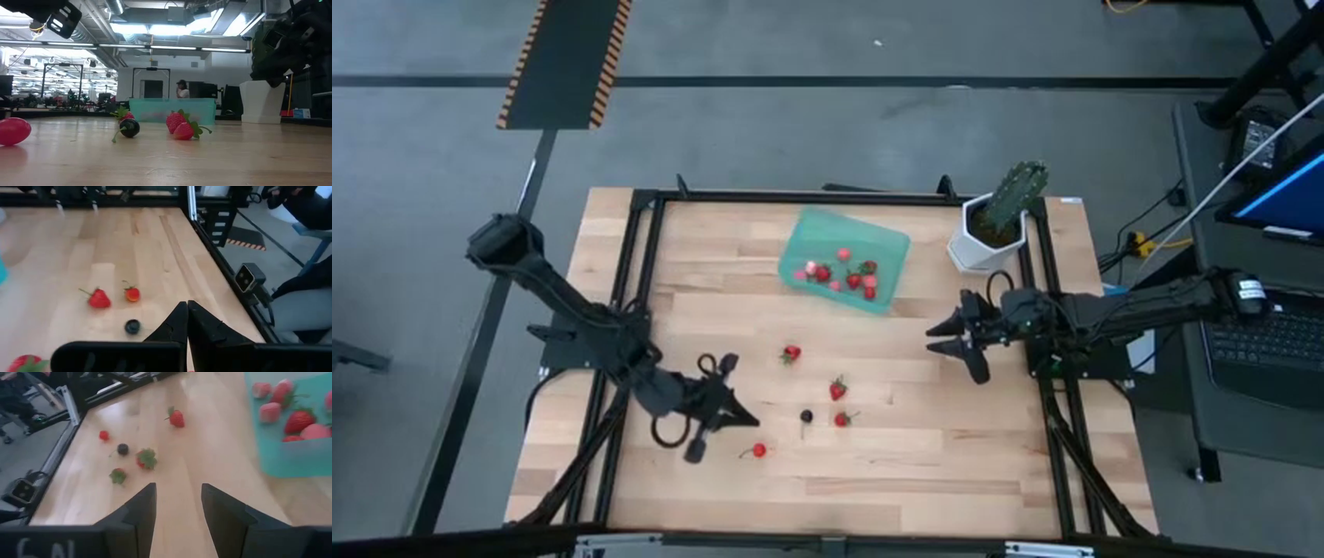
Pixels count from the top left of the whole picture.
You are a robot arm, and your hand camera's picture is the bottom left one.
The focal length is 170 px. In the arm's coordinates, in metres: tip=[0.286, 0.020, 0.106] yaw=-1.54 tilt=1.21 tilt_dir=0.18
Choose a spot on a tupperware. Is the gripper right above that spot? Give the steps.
Tupperware: pixel (290, 455)
Going straight down, the gripper lands at: (213, 554)
Error right in the picture ≈ 0.107 m
Error up in the picture ≈ 0.074 m
Picture right, in the arm's axes = (cos(yaw), sin(yaw)) = (cos(-1.54), sin(-1.54)) = (0.031, -1.000)
Picture up, in the arm's axes = (-sin(yaw), cos(yaw)) = (1.000, 0.031)
Move = error right × picture right + error up × picture up = 0.107 × (0.031, -1.000) + 0.074 × (1.000, 0.031) = (0.077, -0.105) m
Goal = tip + move = (0.286, 0.020) + (0.077, -0.105) = (0.363, -0.085) m
Length of the move = √(0.077² + (-0.105)²) = 0.130 m
Lined up (within 0.02 m)? 0.130 ≥ 0.02, so no
